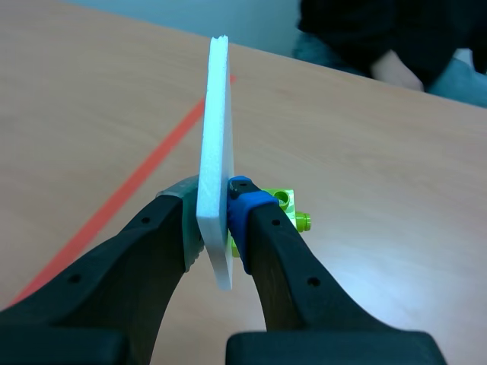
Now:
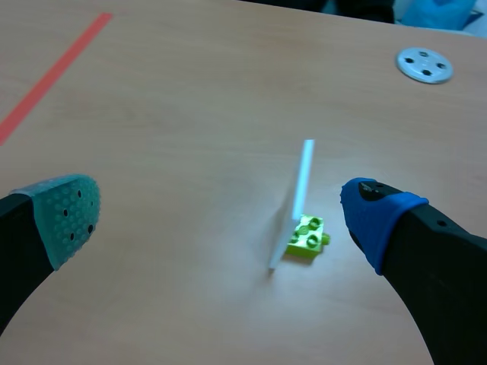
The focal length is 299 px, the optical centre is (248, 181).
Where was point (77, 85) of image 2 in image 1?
[195, 146]
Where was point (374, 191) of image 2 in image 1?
on the gripper
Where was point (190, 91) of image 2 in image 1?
[302, 168]
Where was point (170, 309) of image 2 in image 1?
out of view
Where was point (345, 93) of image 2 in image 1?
[469, 193]
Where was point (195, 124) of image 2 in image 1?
[306, 206]
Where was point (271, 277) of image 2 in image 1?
out of view
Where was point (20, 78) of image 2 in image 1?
[147, 132]
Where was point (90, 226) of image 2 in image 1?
on the gripper
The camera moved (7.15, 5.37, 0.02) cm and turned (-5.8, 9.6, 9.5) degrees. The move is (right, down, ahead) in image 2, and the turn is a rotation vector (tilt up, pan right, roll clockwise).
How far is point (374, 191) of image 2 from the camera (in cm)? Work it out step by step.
Same point in image 1: it moves with the camera, so can't triangulate
Depth by eye ≈ 9.3 cm
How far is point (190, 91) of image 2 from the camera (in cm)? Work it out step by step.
Same point in image 1: (302, 168)
Lens distortion: small
Without the rotation = (302, 168) rotated by (5.8, -9.6, -9.5) degrees = (246, 133)
Parallax in x = 246 - 190 = 56 px
Pixels from centre = 246 - 248 = -2 px
Depth = (focal length × move right - pixels from centre × move ahead) / parallax = (299 × 7.15 - (-2) × 0.02) / 56 = (2137.85 - (-0.04)) / 56 = 2137.89 / 56 = 38.2 cm
